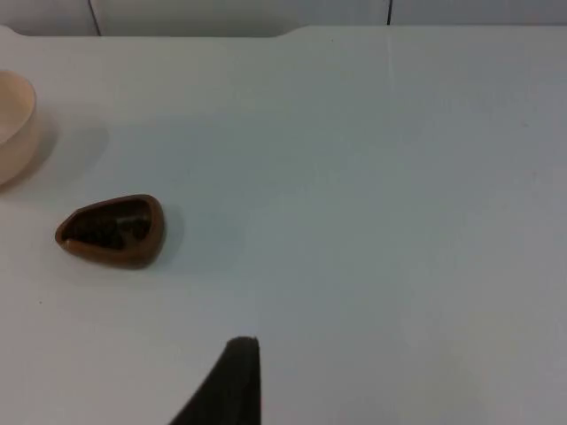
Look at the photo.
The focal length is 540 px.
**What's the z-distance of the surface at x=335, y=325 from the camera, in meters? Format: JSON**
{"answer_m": 0.432}

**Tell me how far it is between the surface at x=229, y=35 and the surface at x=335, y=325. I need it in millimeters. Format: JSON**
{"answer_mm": 480}

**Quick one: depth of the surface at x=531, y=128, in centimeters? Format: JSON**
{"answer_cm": 57.8}

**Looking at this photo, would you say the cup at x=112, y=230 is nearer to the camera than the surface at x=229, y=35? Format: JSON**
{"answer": true}

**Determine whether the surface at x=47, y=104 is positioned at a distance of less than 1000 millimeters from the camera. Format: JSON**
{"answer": true}

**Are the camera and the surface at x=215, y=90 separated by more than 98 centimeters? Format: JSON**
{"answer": false}

